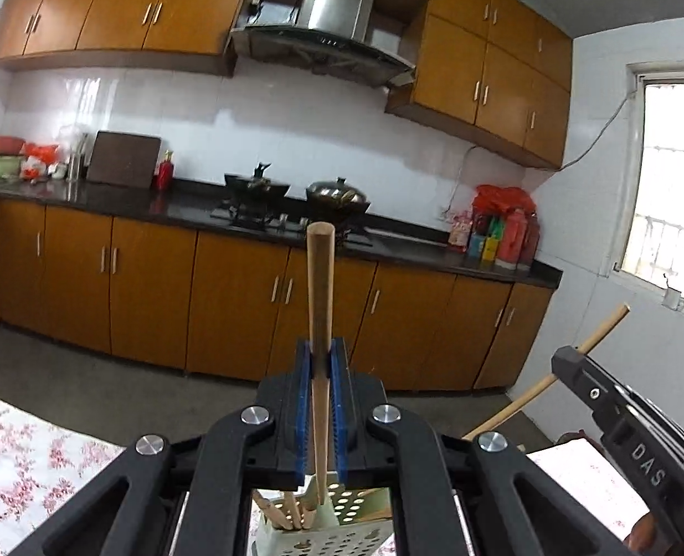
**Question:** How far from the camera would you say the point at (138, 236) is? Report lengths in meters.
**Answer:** 1.2 metres or so.

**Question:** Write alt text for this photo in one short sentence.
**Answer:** A black gripper holds a wooden stick upright over a holder in a kitchen with brown cabinets.

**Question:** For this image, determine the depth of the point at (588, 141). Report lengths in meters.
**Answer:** Looks like 1.5 metres.

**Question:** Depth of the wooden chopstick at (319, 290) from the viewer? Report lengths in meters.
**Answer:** Close to 0.1 metres.

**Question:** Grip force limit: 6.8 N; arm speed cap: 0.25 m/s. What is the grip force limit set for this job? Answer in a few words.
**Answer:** 6.8 N

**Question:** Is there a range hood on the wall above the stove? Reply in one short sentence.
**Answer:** Yes, a range hood hangs above the stove.

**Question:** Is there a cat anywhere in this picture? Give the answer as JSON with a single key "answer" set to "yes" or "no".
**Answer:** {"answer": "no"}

